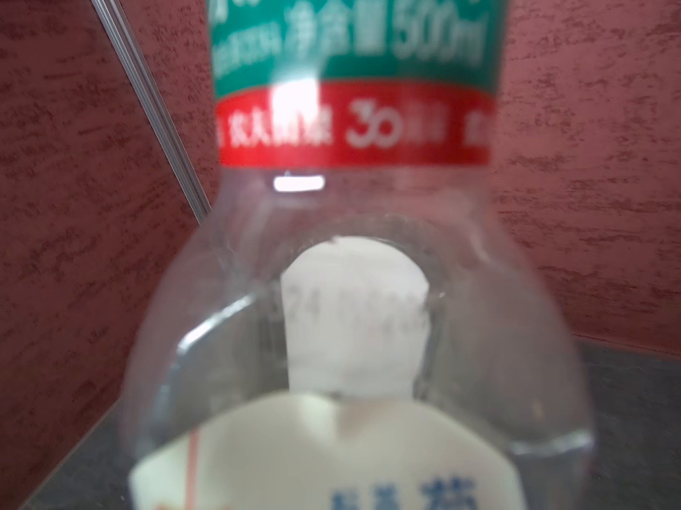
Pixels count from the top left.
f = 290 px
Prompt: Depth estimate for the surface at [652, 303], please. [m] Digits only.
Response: 0.480

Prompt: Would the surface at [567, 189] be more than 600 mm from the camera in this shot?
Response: No.

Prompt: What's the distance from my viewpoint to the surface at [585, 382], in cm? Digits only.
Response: 49.2

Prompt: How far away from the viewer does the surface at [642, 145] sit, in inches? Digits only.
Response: 14.4

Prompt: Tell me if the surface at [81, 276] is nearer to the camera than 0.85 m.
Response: Yes.

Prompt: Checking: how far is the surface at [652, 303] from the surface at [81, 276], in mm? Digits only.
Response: 1026

